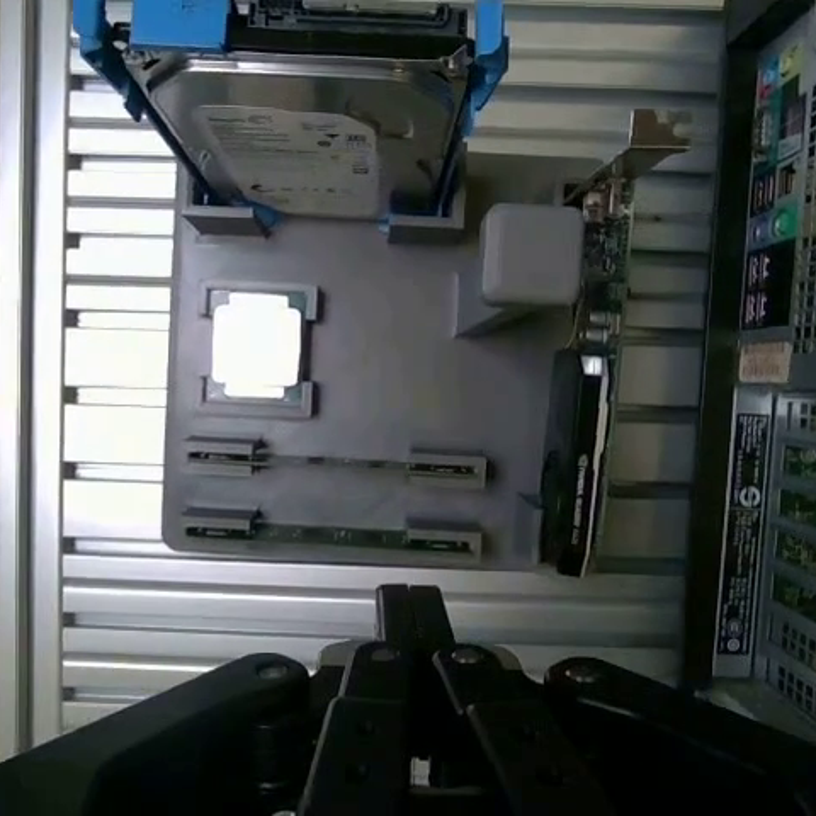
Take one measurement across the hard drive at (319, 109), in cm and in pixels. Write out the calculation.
Physical span ≈ 10.9 cm
Edge pixels: (128, 106), (473, 112)
Span in pixels = √((473 - 128)² + (112 - 106)²) = 345 px
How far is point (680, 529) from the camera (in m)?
0.34
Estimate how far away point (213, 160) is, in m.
0.26
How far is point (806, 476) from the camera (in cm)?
29.2
